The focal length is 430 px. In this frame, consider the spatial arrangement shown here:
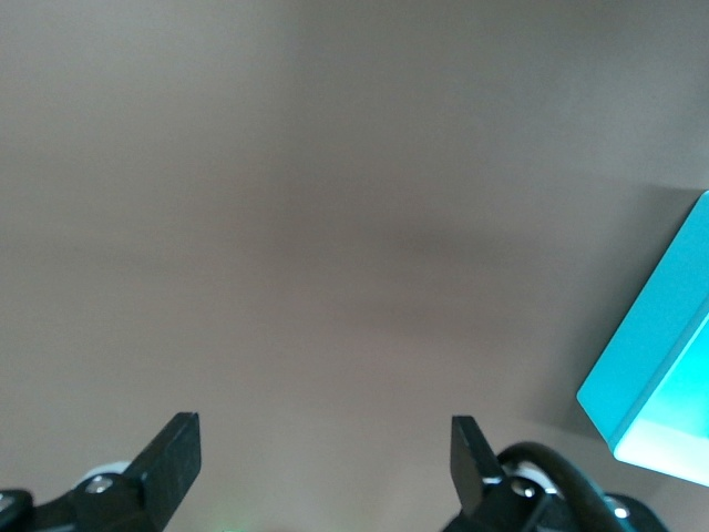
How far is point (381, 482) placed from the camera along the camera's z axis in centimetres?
58.3

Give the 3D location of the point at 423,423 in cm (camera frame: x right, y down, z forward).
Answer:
(8.6, 20.2, 55.4)

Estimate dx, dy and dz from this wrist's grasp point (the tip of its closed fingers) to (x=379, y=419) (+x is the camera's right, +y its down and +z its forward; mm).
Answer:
(39, 135, 385)

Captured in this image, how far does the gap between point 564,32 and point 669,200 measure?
22.0 centimetres

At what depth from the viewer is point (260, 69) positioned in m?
0.408

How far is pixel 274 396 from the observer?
0.530m

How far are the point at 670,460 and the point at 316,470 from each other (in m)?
0.425

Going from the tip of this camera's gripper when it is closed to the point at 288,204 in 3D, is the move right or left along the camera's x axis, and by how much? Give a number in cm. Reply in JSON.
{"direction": "left", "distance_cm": 6.2}

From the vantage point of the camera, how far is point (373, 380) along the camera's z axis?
529mm

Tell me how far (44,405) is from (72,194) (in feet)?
0.888

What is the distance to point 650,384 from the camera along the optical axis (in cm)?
44.6

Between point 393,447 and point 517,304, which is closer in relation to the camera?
point 517,304

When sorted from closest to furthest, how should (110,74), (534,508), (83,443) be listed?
(534,508) < (110,74) < (83,443)

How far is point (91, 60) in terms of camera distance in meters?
0.399

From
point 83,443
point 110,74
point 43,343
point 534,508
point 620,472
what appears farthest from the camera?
point 620,472

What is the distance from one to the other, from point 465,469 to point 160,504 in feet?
0.292

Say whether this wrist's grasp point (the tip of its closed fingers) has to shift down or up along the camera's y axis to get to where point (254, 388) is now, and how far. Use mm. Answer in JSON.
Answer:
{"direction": "down", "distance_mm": 88}

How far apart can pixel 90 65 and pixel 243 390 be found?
38.0 cm

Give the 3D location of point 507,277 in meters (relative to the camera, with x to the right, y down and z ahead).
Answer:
(0.173, 0.011, 0.493)

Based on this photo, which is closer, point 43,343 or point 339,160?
point 339,160

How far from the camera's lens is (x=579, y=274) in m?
0.497

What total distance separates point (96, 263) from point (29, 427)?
24.6 cm

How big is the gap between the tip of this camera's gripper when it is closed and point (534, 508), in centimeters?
8.4

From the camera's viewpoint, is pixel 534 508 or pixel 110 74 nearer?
pixel 534 508

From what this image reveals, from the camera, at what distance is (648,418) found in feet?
1.782

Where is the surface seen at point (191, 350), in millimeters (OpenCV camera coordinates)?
(-196, 98, 504)

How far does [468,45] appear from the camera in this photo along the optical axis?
0.410m
